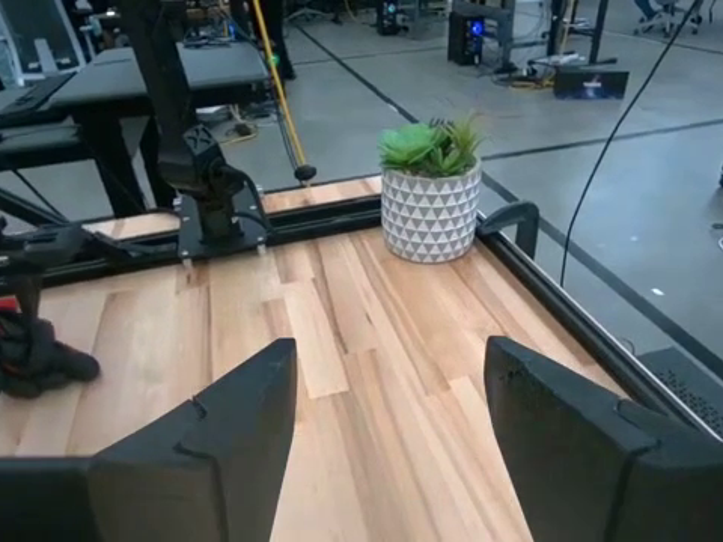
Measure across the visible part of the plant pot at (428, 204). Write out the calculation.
Physical size ≈ 12.4 cm
Edge pixels: (383, 212), (476, 212)
Size in pixels = 476 - 383 = 93 px
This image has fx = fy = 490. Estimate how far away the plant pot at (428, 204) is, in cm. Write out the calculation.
Distance = focal length × physical size / size in pixels = 490 × 12.4 / 93 = 65.3 cm
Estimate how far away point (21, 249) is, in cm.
43.8
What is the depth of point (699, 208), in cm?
243.7
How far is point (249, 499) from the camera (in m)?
0.070
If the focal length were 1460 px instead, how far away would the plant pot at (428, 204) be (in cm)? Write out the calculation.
Distance = focal length × physical size / size in pixels = 1460 × 12.4 / 93 = 194.7 cm
